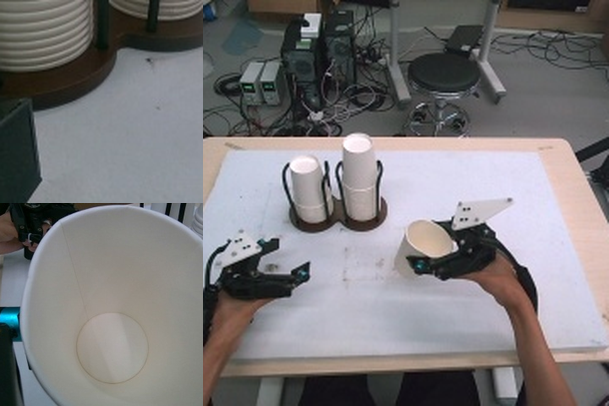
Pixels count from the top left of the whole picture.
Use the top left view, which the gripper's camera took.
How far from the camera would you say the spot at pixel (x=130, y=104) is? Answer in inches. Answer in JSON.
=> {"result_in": 7.5}
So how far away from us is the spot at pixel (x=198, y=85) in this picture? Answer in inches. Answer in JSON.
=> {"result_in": 8.1}
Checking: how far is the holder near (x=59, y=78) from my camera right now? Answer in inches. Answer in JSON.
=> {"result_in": 7.5}
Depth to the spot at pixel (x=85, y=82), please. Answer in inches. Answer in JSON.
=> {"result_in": 7.6}
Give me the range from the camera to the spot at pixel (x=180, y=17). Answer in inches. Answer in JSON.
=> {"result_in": 9.3}
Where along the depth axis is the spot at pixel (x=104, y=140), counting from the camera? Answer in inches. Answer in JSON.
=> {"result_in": 6.8}
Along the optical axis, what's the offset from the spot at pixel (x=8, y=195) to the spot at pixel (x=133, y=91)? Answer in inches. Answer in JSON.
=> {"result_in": 4.4}
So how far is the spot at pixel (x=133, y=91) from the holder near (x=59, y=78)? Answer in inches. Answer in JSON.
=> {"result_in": 1.6}
